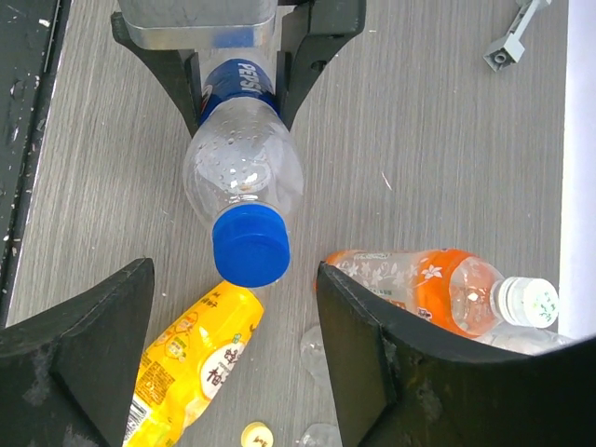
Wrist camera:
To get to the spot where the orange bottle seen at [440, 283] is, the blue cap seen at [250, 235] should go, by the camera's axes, 136 mm right, 37 mm down and 131 mm forward.
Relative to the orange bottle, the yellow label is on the left in the image.
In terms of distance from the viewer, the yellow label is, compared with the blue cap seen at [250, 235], farther.
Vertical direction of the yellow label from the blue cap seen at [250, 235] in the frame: down
